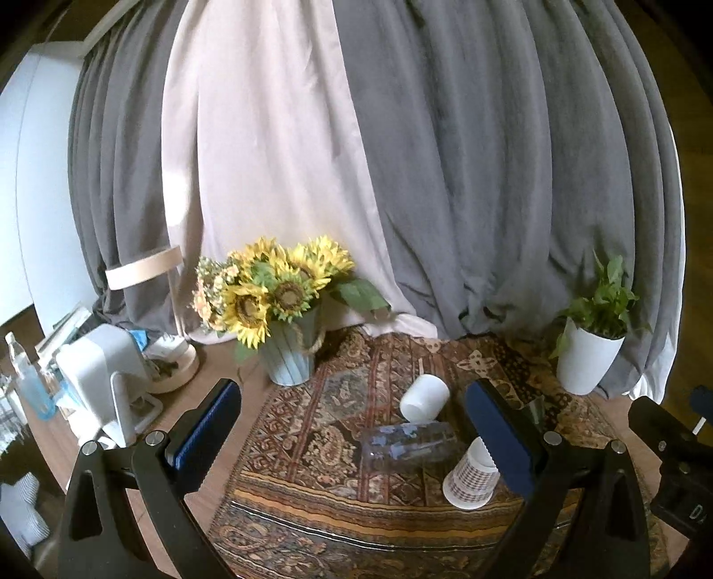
Would the point at column 323, row 524 be more than 40 centimeters from the camera in this shot? Return a boolean.
False

Is it the point at column 489, row 335 or the sunflower vase at column 287, row 353 that's farther from the camera?
The point at column 489, row 335.

How far from the camera would you say the lamp at column 147, row 267 is?
39.0 centimeters.

Depth to the point at column 535, row 352, please.
52.6 centimeters.

